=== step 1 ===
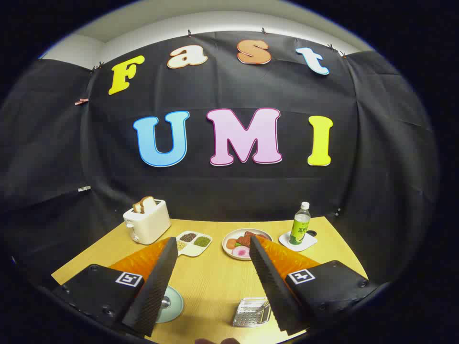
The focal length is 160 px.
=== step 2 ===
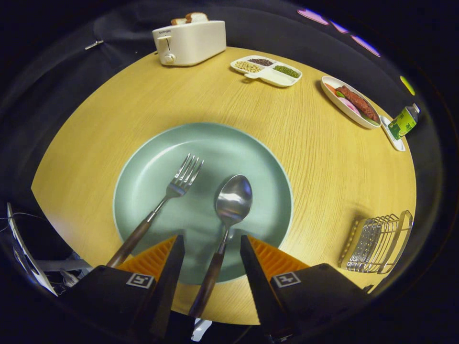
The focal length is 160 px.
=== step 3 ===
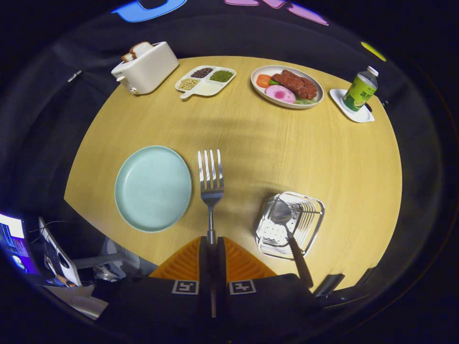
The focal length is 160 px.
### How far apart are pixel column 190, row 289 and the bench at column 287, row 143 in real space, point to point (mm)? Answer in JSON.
{"estimate_mm": 329}

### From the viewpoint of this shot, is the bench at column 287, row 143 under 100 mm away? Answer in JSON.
{"estimate": false}

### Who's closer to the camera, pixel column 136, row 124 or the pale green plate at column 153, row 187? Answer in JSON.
{"estimate": "pale green plate at column 153, row 187"}

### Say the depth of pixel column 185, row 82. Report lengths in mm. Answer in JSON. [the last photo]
{"estimate_mm": 399}

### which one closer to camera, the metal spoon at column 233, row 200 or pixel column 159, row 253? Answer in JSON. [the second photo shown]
{"estimate": "pixel column 159, row 253"}

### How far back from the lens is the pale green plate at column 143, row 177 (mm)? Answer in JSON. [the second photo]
{"estimate_mm": 178}

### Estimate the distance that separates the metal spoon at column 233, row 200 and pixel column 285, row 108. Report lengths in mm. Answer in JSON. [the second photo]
{"estimate_mm": 217}

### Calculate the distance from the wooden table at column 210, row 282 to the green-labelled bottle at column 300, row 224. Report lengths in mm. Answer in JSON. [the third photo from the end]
{"estimate_mm": 382}

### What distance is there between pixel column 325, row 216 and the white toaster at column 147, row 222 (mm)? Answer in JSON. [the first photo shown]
{"estimate_mm": 1041}

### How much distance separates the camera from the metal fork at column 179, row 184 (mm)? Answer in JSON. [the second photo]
{"estimate_mm": 180}

